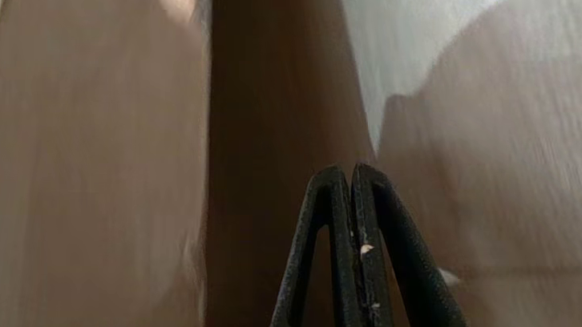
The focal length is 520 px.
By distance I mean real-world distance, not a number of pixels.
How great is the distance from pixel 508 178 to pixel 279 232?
12.4 cm

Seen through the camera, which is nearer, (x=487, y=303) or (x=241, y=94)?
(x=487, y=303)

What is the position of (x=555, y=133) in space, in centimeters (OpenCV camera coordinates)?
(7.9, -0.9, 15.2)

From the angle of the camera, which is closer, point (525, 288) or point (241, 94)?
point (525, 288)

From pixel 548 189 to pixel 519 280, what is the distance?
0.115ft

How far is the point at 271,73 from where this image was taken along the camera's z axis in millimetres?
239

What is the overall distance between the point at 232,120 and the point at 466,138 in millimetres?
130

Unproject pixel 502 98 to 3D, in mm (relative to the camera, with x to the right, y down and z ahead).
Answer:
(66, -20, 162)

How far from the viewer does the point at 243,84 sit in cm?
25.5

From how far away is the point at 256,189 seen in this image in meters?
0.264

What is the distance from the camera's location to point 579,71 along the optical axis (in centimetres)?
14.3

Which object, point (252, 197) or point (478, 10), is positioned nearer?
point (478, 10)

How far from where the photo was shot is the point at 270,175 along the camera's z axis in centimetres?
25.3

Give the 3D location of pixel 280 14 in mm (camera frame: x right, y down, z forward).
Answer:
(-5, -64, 227)

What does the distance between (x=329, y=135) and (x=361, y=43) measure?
0.042 m

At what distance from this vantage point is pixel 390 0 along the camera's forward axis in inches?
7.24

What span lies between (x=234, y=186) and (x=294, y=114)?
65 mm

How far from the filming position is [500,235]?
0.567ft

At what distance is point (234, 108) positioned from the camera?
265mm

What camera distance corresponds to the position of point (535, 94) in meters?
0.154

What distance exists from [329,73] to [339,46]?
0.041 ft
